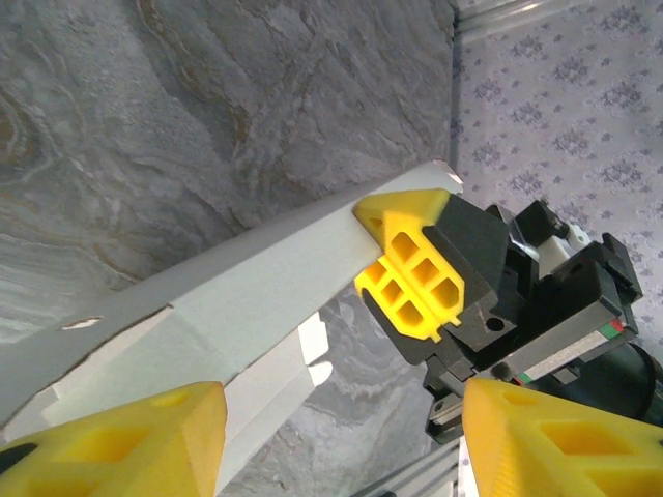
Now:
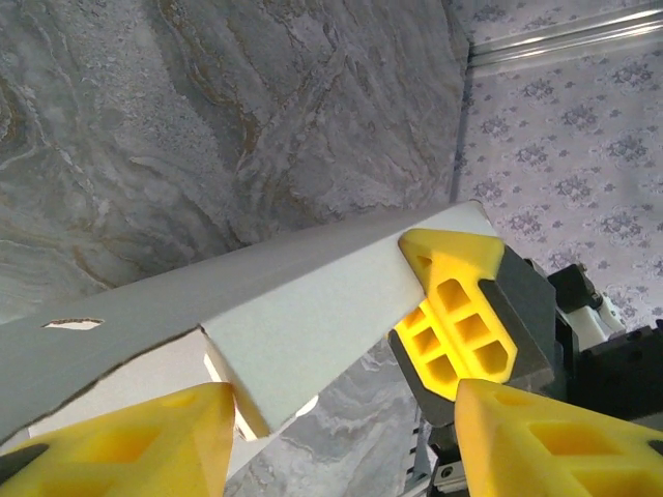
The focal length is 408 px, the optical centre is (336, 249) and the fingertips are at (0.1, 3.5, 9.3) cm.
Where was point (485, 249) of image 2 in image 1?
[427, 200]
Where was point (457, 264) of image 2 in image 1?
[403, 218]
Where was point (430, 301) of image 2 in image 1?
[388, 256]
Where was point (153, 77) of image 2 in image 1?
[145, 83]
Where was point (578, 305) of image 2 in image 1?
[545, 237]
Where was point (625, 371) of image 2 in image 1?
[566, 283]
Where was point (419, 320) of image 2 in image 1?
[383, 275]
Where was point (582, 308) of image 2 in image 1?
[549, 238]
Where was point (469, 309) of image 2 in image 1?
[420, 255]
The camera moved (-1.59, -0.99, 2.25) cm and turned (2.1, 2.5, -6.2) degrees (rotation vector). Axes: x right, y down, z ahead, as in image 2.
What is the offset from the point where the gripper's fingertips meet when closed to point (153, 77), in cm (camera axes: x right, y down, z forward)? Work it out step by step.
Match in image 1: (145, 83)
Lens distortion: small
Corrected for the turn = (145, 83) rotated by (-2.1, -2.5, 6.2) degrees = (145, 76)
Shift in x = 145 - 153 = -8 px, too small to triangulate
Estimated depth ≈ 25.0 cm
Right of the camera ≈ -11.3 cm
Down from the camera ≈ -10.7 cm
Offset = (right, down, depth) - fingertips = (-11.3, -10.7, 25.0) - (0.1, 3.5, 9.3) = (-11.4, -14.2, 15.7) cm
Would closing now pinch that exact spot? no
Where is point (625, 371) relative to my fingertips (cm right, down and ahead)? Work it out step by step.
Match in image 1: (566, 283)
Lens distortion: small
Corrected for the turn = (566, 283) rotated by (-2.1, -2.5, 6.2) degrees = (538, 320)
Shift in x = 538 - 625 = -87 px
Pixels from centre = 538 - 336 = 202 px
Depth = (focal length × move right - pixels from centre × move ahead) / shift = (408 × (-1.59) - 202 × 2.25) / (-87) = (-648.72 - 454.5) / (-87) = -1103.22 / (-87) = 12.7 cm
Right of the camera ≈ 9.2 cm
Down from the camera ≈ 3.8 cm
Offset = (right, down, depth) - fingertips = (9.2, 3.8, 12.7) - (0.1, 3.5, 9.3) = (9.1, 0.3, 3.4) cm
Would closing now pinch that exact spot? no
